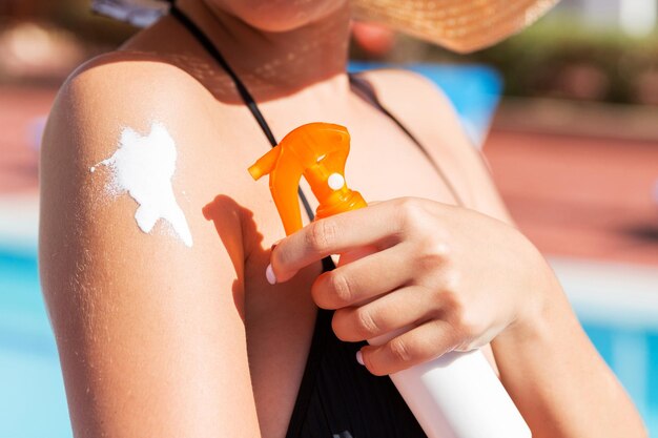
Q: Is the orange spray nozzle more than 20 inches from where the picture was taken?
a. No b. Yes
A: b.
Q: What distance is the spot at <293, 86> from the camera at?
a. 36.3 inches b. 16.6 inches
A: a.
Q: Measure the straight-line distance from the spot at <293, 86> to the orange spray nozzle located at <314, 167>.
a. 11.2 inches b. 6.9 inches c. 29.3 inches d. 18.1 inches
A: b.
